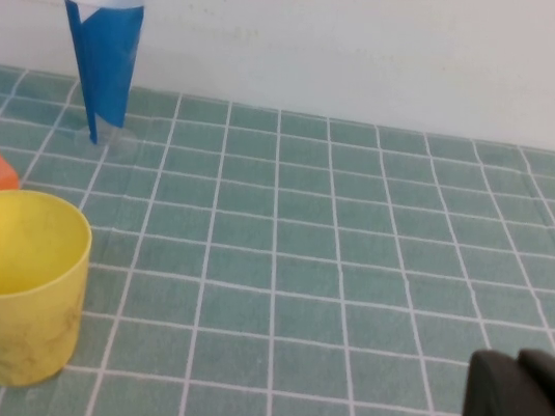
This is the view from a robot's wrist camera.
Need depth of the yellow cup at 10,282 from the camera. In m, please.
Depth: 0.312 m.
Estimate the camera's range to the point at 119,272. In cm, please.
Its depth is about 36.2 cm.
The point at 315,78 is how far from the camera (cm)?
Around 51.9 cm.
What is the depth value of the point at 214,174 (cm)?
The camera is 44.8 cm from the point at 214,174.
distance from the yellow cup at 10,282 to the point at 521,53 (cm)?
They're about 41.2 cm apart.
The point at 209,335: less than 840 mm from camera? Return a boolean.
true
